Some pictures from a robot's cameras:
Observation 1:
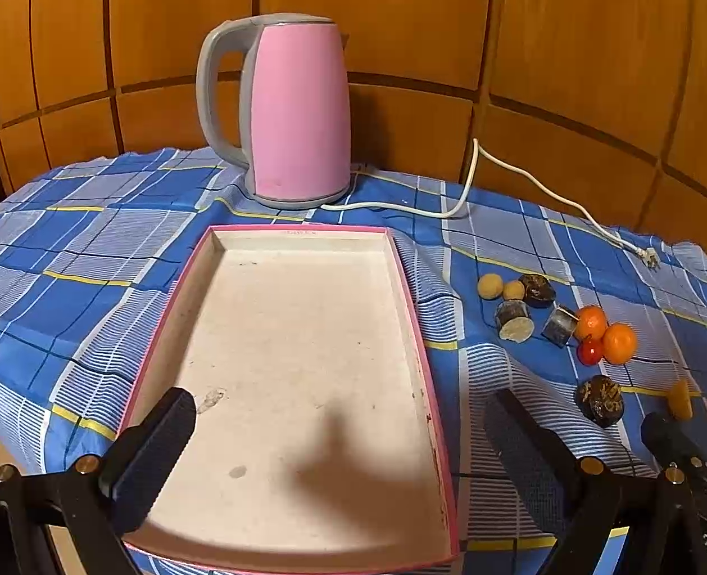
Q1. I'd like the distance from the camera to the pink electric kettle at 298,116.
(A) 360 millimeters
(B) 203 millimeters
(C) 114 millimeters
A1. A

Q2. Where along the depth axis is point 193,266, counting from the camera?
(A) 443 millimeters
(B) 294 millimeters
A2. B

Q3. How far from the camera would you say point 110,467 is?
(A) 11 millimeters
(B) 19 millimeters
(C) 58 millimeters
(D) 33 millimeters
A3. C

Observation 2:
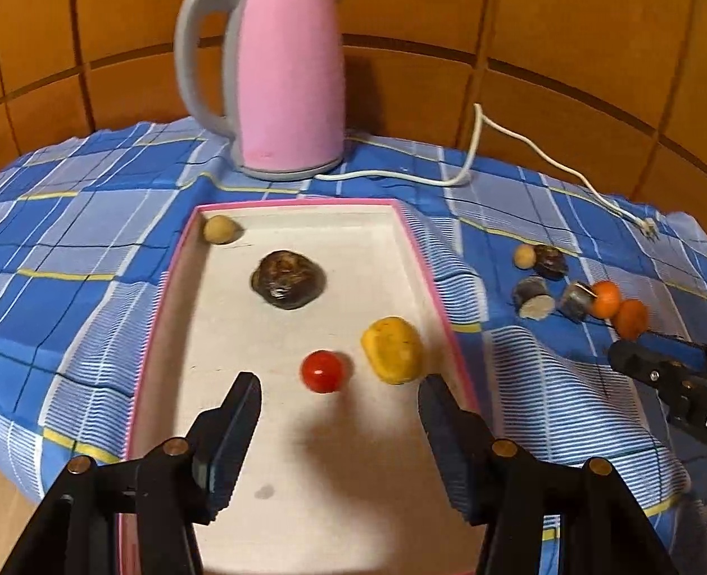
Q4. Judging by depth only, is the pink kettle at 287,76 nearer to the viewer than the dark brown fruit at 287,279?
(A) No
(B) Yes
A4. A

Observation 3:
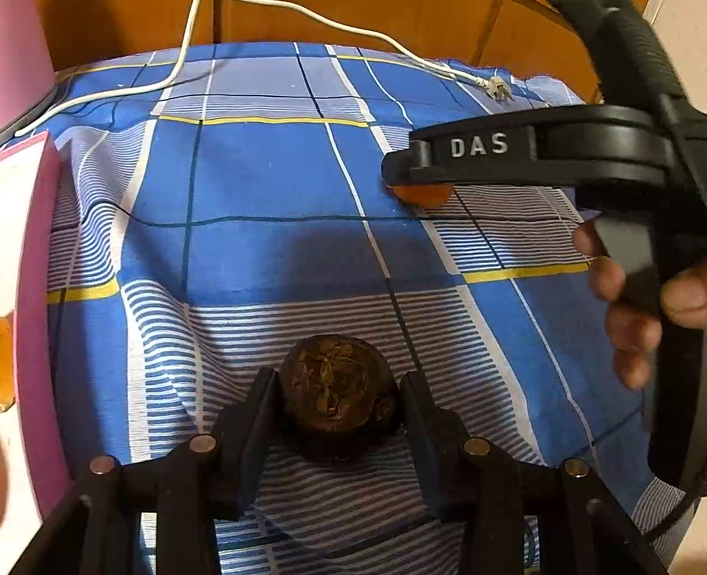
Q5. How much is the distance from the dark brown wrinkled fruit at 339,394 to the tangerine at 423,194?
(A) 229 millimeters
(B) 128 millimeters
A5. B

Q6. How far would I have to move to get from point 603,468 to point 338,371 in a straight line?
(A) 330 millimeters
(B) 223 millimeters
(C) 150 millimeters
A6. C

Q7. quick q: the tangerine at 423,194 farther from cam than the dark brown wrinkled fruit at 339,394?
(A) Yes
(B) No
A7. A

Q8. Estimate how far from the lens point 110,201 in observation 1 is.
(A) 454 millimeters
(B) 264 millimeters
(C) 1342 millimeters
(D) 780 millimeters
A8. A

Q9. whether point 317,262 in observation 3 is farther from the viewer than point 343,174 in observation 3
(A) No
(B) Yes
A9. A

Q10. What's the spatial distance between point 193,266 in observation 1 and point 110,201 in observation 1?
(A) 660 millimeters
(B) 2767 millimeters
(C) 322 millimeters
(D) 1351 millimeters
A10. C

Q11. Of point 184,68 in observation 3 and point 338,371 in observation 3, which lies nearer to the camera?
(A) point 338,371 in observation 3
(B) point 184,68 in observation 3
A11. A

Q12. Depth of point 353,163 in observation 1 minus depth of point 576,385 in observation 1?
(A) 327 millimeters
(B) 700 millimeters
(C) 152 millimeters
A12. A

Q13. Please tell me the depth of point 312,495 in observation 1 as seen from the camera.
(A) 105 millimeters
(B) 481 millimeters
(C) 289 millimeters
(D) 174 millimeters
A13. D

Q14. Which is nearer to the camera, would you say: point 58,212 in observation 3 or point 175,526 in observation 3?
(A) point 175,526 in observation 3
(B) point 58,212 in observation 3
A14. A

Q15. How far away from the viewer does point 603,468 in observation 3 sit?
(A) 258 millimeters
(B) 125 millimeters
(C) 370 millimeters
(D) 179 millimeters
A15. B

